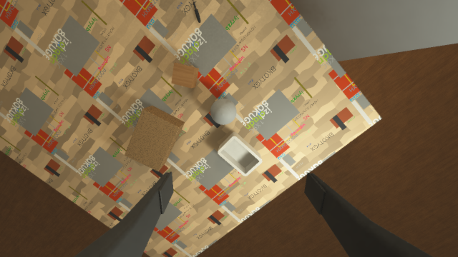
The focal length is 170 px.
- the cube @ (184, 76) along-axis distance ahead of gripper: 26.6 cm
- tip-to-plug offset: left: 6.9 cm / up: 19.8 cm / forward: 29.9 cm
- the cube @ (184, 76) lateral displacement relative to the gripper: left: 9.5 cm
